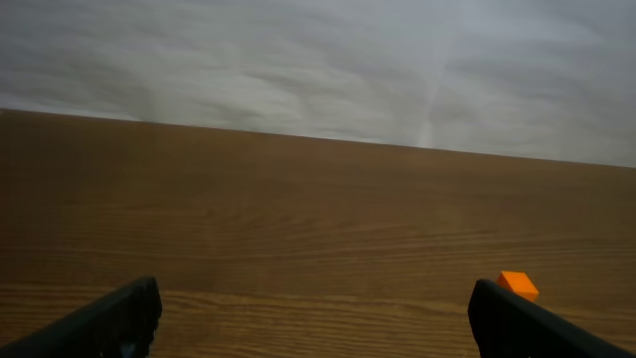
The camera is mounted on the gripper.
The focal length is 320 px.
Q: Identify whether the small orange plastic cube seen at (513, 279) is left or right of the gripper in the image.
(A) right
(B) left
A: (A)
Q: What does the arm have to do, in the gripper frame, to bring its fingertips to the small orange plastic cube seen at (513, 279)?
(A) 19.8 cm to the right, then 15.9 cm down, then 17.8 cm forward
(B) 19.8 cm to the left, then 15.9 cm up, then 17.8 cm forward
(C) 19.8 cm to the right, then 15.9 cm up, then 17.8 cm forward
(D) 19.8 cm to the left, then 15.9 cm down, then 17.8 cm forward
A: (A)
